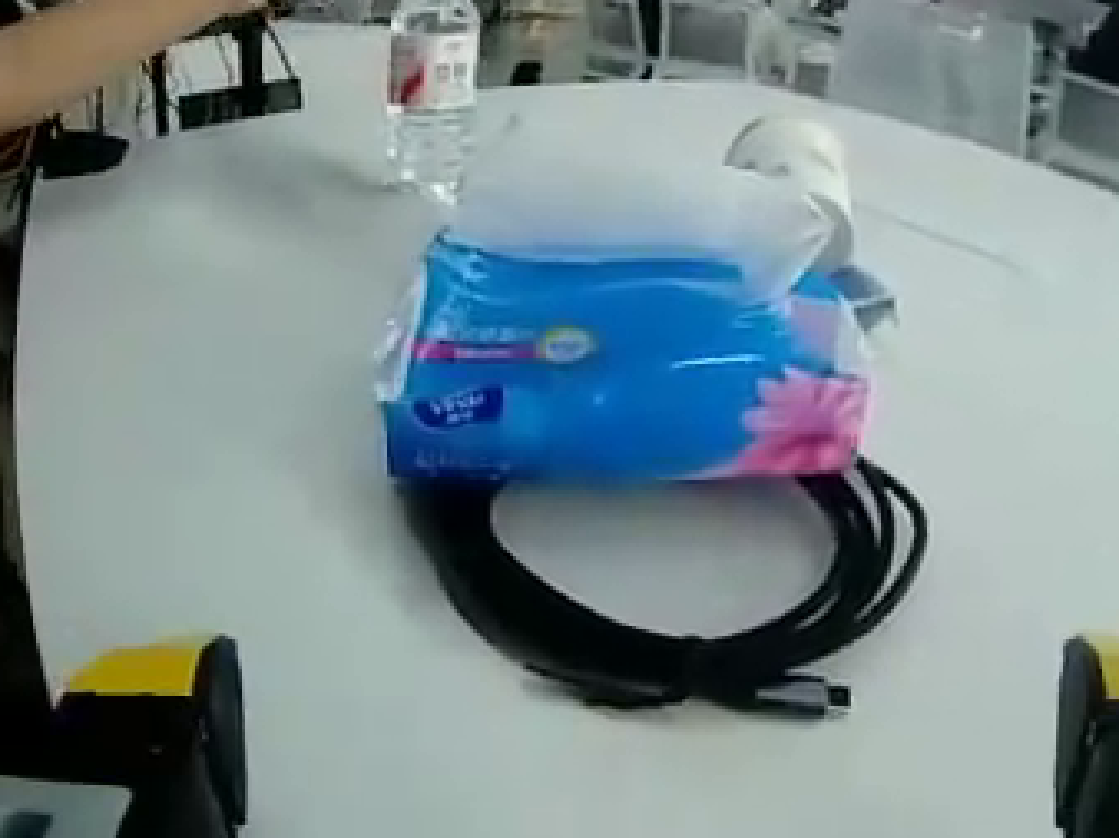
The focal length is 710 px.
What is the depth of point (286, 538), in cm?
18.2
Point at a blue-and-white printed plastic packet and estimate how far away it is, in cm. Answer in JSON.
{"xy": [607, 322], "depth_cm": 20.3}
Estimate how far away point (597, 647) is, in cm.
15.5
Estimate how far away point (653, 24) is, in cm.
311.1
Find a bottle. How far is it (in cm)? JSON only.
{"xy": [435, 24], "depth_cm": 40.6}
